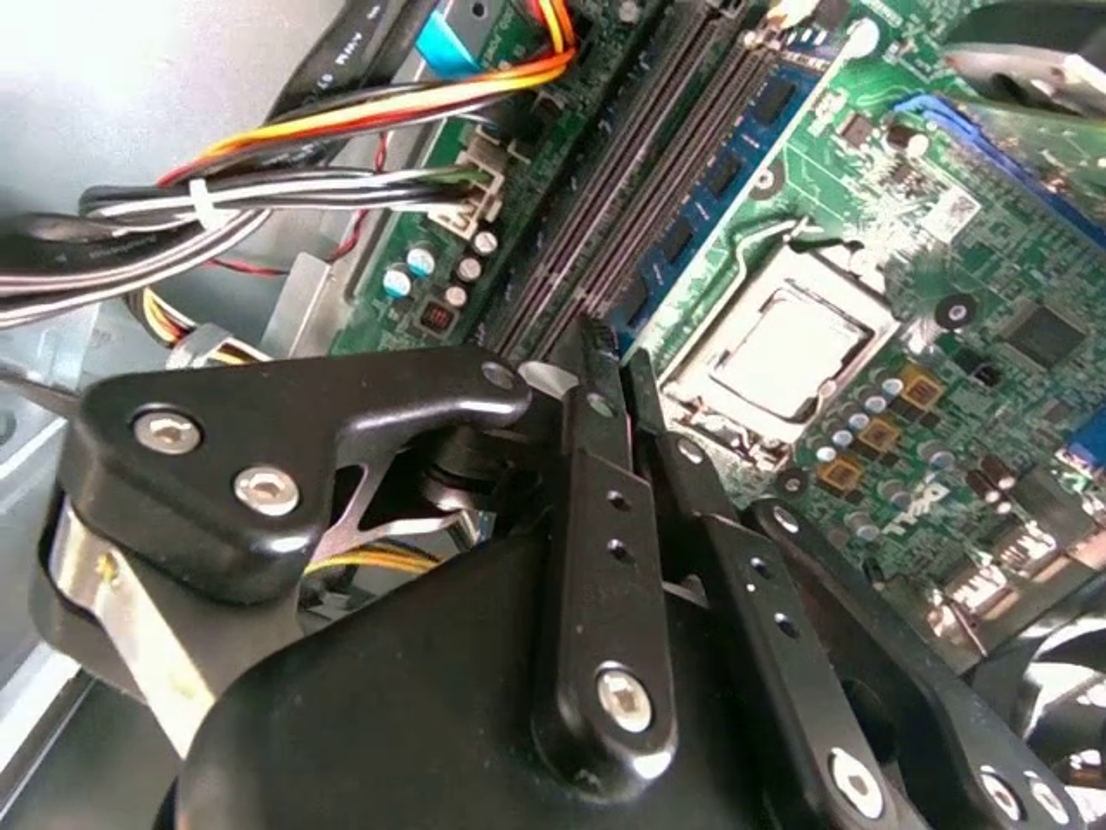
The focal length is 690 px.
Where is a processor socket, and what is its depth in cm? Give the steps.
Pixel: (766, 363)
Edges: (720, 414), (851, 275)
Size in pixels = √((851 - 720)² + (414 - 275)²) = 191 px
Real size ≈ 5.6 cm
Depth = focal length · real size / size in pixels = 690 · 5.6 / 191 = 20.2 cm
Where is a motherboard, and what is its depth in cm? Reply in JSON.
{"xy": [847, 242], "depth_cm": 19.1}
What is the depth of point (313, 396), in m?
0.090
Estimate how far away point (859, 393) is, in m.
0.213
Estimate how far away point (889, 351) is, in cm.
20.8
